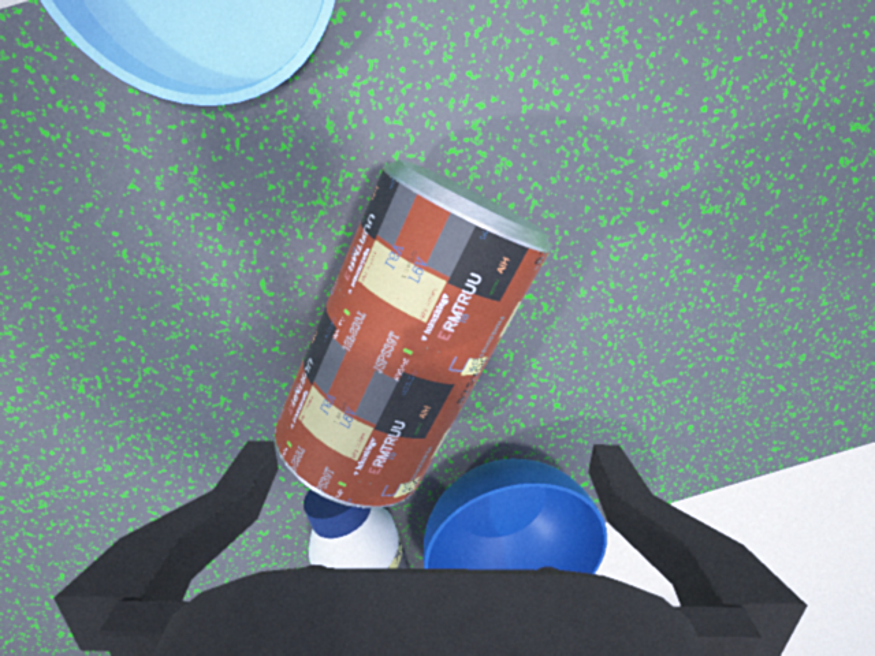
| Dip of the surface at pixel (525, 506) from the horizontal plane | 0° |
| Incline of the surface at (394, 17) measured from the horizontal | 0° |
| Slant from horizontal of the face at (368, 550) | 41° |
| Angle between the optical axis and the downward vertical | 25° |
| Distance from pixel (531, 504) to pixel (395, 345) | 17 cm |
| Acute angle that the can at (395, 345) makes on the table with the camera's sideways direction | 64° |
